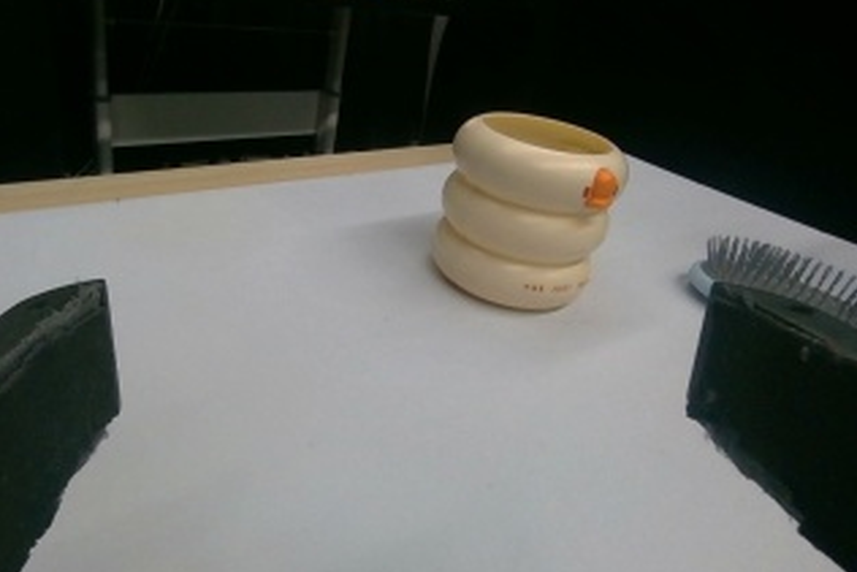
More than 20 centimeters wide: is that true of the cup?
No
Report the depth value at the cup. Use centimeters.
Roughly 32.8 centimeters
